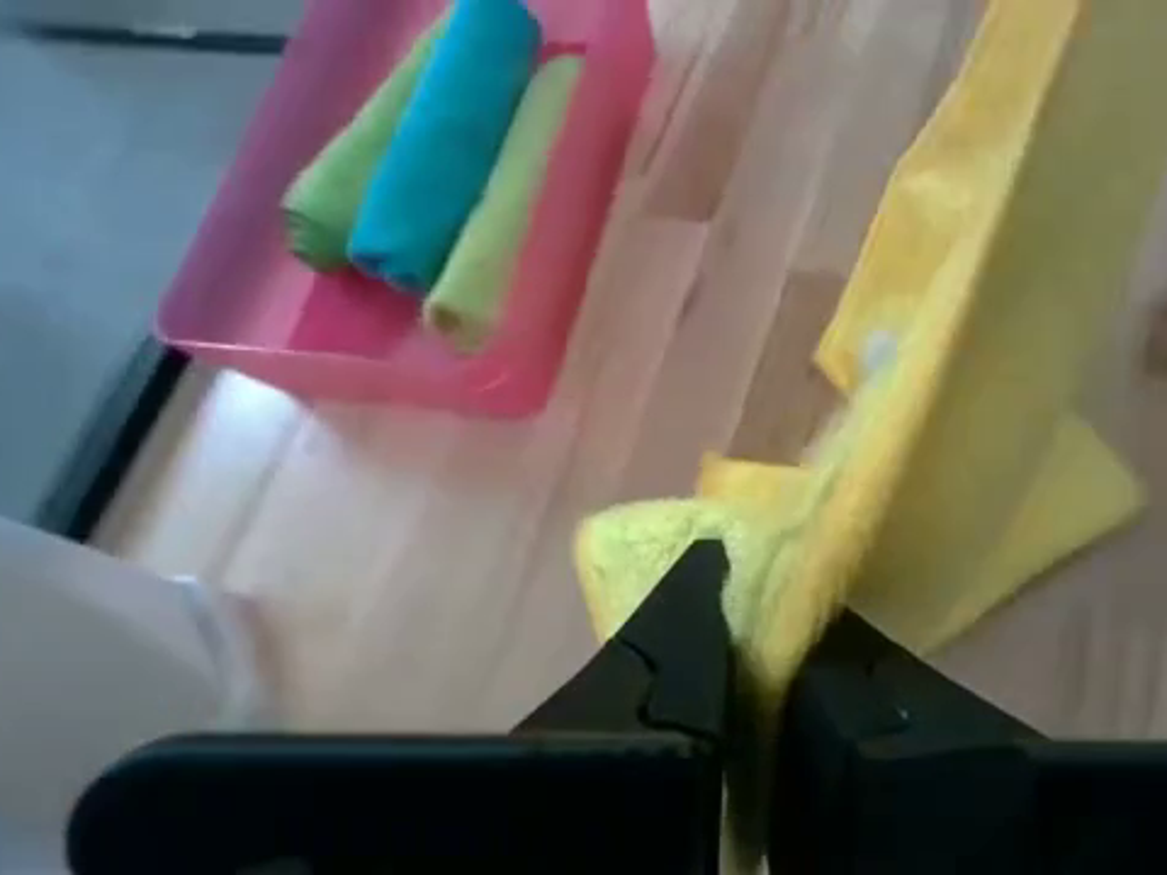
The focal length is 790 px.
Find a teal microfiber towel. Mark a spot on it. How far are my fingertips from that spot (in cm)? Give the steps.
Where the fingertips would meet: at (743, 582), depth: about 11.0 cm
Teal microfiber towel: at (438, 159), depth: about 36.8 cm
Ahead = object depth - fingertip depth = 36.8 - 11.0 = 25.8 cm
Right of the fingertips: about -11.9 cm
Down from the fingertips: about -15.3 cm
Distance = sqrt(ahead^2 + right^2 + down^2) = sqrt(25.8^2 + (-11.9)^2 + (-15.3)^2) = 32.3 cm
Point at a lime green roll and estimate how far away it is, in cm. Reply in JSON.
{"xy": [472, 288], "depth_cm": 34.8}
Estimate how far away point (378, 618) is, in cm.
34.3
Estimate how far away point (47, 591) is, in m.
0.245
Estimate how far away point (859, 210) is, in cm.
36.0
